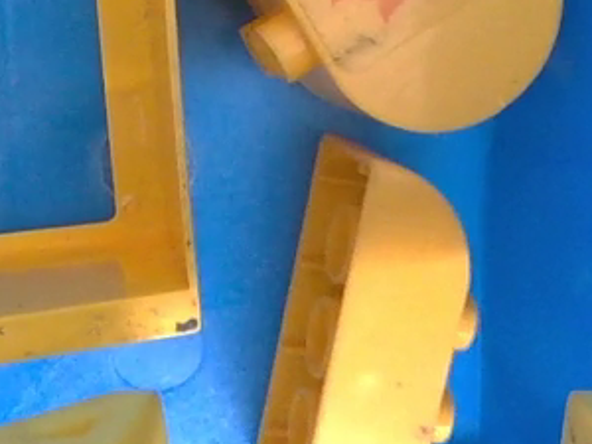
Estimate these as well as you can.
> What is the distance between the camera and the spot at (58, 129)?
12.8 cm
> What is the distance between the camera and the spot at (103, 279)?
11.5 cm
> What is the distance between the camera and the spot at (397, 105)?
10.7 cm
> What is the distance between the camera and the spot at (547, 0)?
10.6 cm
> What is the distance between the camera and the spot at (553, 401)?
13.0 cm
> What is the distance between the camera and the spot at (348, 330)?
11.3 cm
